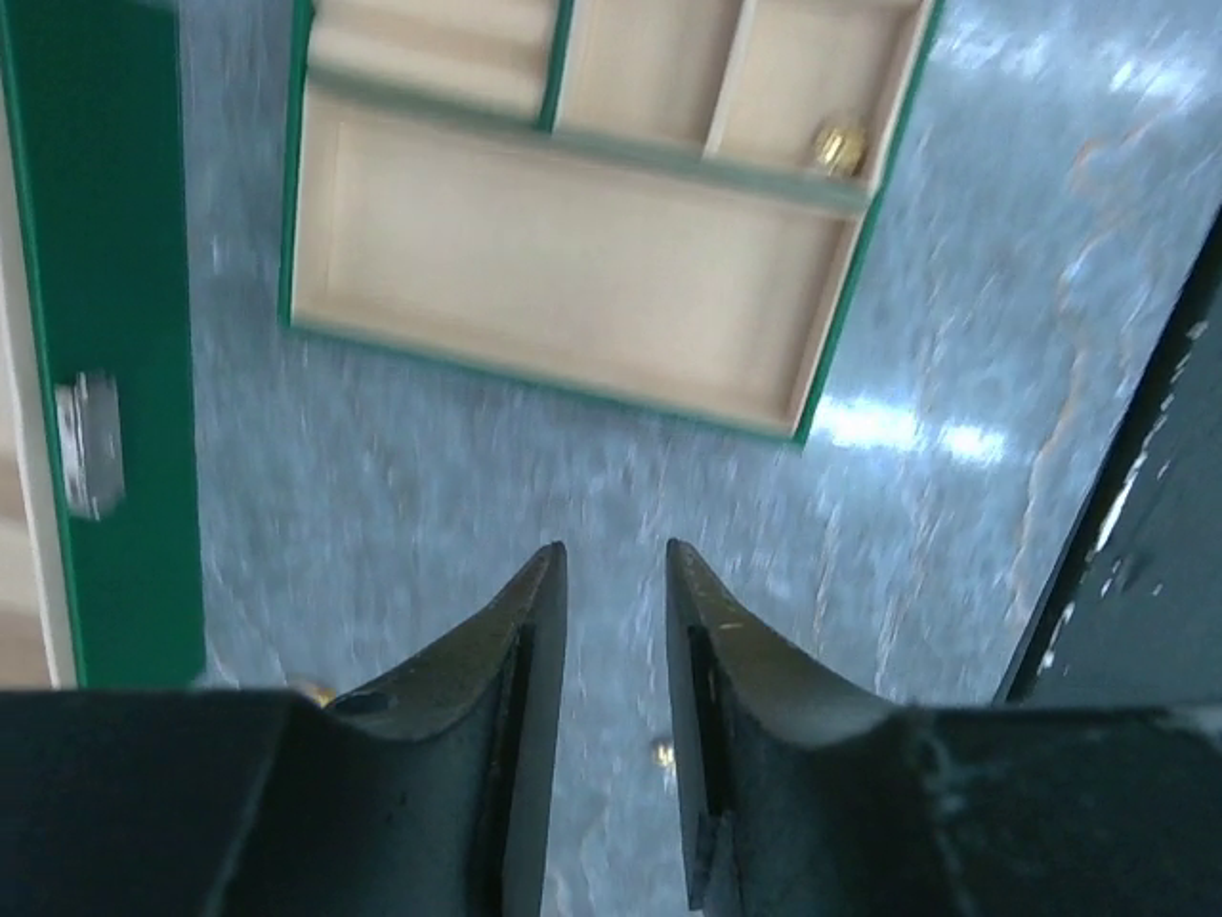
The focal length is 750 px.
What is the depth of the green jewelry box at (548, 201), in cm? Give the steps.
Physical size ≈ 15.5 cm
Edge pixels: (286, 186), (873, 221)
Size in pixels = √((873 − 286)² + (221 − 186)²) = 588 px
Depth = focal length × physical size / size in pixels = 750 × 15.5 / 588 = 19.8 cm
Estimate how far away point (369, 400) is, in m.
0.243
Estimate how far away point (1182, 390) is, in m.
0.218
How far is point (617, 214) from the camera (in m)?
0.212
